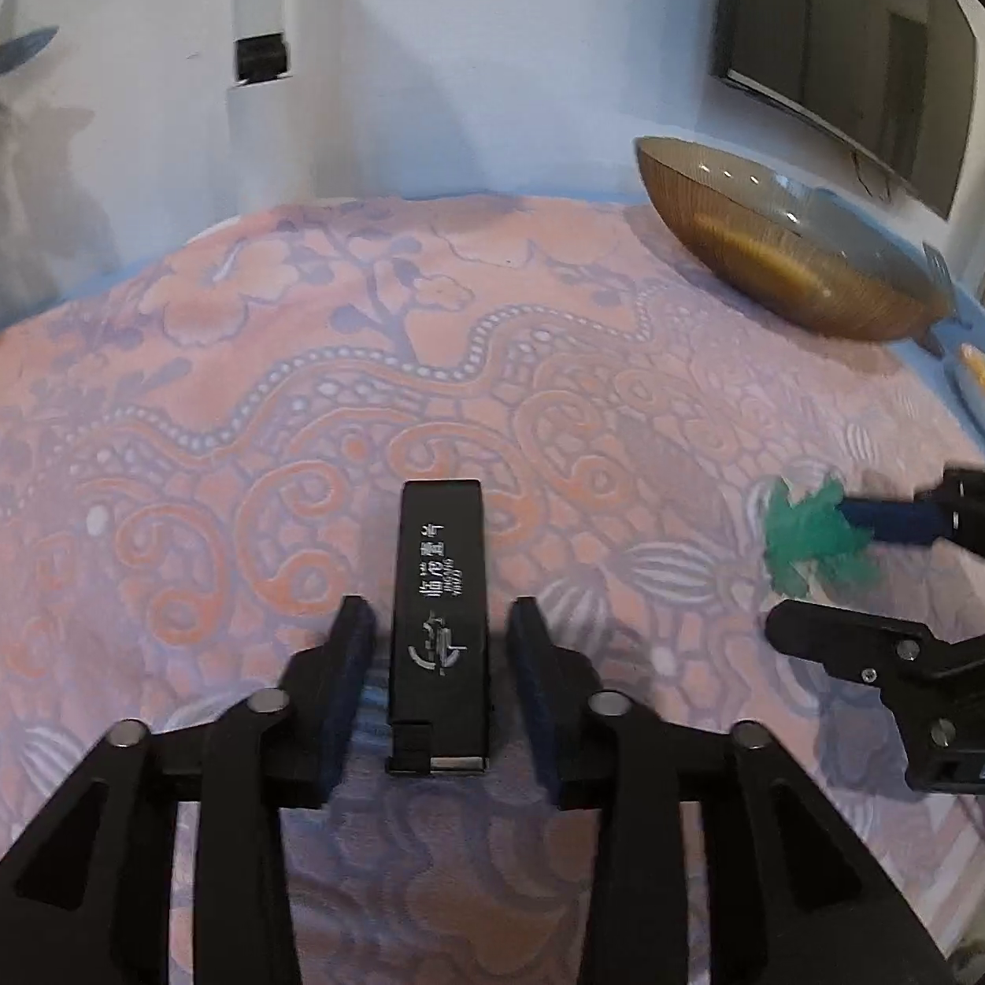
If someone said the black lighter is to the right of the green toy in this photo, would they be wrong?
[A] yes
[B] no
A
From the camera's viewpoint, would 'go right of the green toy' be a good hint for finding the black lighter?
[A] yes
[B] no
B
Is there more horizontal room between the ribbed golden bowl at 779,240 and the left edge of the photo than between it and the right edge?
[A] yes
[B] no
A
